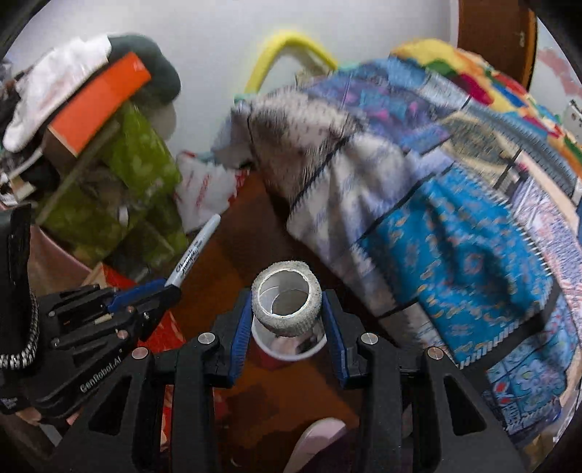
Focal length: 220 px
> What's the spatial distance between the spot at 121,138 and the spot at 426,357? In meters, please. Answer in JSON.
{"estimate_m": 0.609}
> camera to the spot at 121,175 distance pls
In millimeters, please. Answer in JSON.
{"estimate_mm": 443}
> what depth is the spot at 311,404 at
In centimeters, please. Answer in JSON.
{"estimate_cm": 51.5}
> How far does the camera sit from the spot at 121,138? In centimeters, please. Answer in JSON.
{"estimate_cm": 38.2}
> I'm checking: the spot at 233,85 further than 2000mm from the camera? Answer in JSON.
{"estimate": false}
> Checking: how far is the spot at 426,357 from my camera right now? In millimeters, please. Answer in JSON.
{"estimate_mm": 60}
